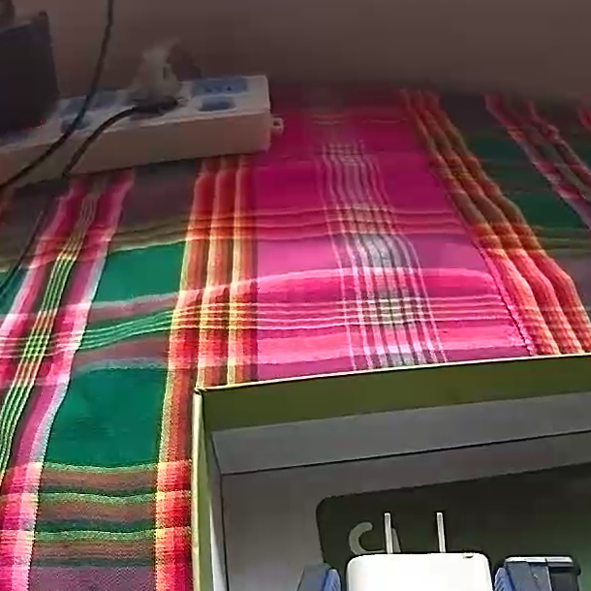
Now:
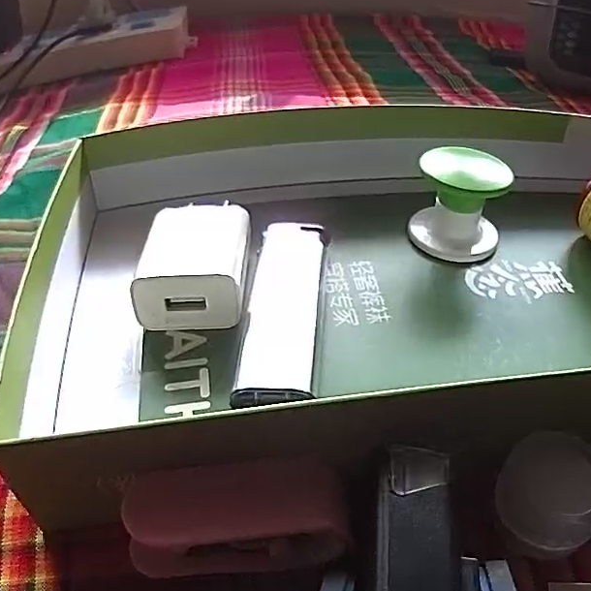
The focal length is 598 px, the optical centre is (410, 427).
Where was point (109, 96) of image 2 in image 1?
[186, 214]
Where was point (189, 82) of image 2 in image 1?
[291, 202]
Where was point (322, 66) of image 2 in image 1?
[453, 185]
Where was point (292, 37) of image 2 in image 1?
[399, 128]
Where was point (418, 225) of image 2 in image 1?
out of view
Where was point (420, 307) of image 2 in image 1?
out of view
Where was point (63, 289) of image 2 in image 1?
out of view
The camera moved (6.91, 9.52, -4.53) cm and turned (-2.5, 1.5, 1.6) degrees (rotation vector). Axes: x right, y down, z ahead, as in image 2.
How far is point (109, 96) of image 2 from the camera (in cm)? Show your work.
Match in image 1: (186, 214)
Lens distortion: too large to triangulate
Depth ≈ 28.6 cm
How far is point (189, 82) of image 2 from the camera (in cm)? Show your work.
Match in image 1: (291, 202)
Lens distortion: too large to triangulate
Depth ≈ 30.2 cm
